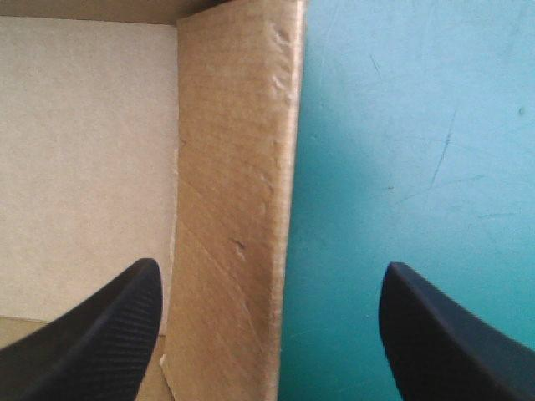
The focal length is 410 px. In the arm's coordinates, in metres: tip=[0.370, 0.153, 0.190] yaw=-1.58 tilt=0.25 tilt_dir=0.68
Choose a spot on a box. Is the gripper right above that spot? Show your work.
Box: pixel (104, 190)
Where the gripper would land: (298, 208)
Gap right in the picture ≈ -0.108 m
Gap up in the picture ≈ 0.006 m
Picture right, in the arm's axes = (cos(yaw), sin(yaw)) = (cos(-1.58), sin(-1.58)) = (-0.009, -1.000)
Picture up, in the arm's axes = (-sin(yaw), cos(yaw)) = (1.000, -0.009)
Move = gap right × picture right + gap up × picture up = -0.108 × (-0.009, -1.000) + 0.006 × (1.000, -0.009) = (0.007, 0.108) m
Goal = tip + move = (0.370, 0.153) + (0.007, 0.108) = (0.377, 0.261) m
Length of the move = √(0.007² + 0.108²) = 0.108 m
Lined up (within 0.02 m)? 0.108 ≥ 0.02, so no
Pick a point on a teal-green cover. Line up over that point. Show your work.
Teal-green cover: pixel (415, 169)
Where the gripper would land: (298, 208)
Gap right in the picture ≈ 0.059 m
Gap up in the picture ≈ 0.024 m
Picture right, in the arm's axes = (cos(yaw), sin(yaw)) = (cos(-1.58), sin(-1.58)) = (-0.009, -1.000)
Picture up, in the arm's axes = (-sin(yaw), cos(yaw)) = (1.000, -0.009)
Move = gap right × picture right + gap up × picture up = 0.059 × (-0.009, -1.000) + 0.024 × (1.000, -0.009) = (0.023, -0.059) m
Goal = tip + move = (0.370, 0.153) + (0.023, -0.059) = (0.393, 0.094) m
Length of the move = √(0.023² + (-0.059)²) = 0.063 m
Lined up before moving (within 0.02 m)? 0.063 ≥ 0.02, so no
